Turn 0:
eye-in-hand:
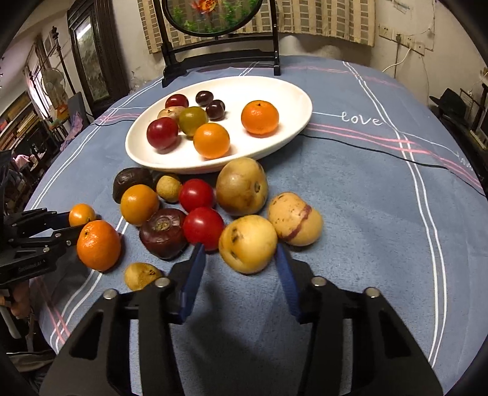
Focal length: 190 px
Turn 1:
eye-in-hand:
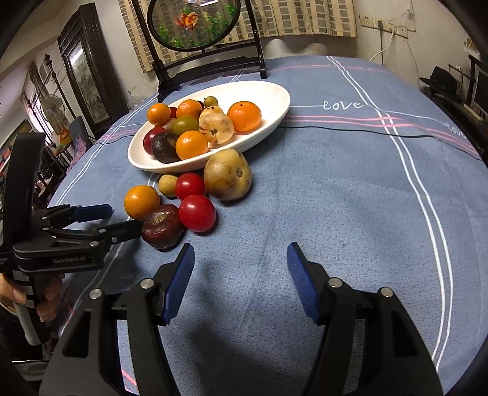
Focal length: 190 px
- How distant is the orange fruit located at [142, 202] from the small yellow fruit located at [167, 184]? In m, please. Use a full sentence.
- The direct distance between the small yellow fruit located at [167, 184] and the orange fruit located at [142, 202] works out to 0.033m.
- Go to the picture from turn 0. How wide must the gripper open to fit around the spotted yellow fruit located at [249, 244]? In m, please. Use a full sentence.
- The real width of the spotted yellow fruit located at [249, 244] is roughly 0.038m.
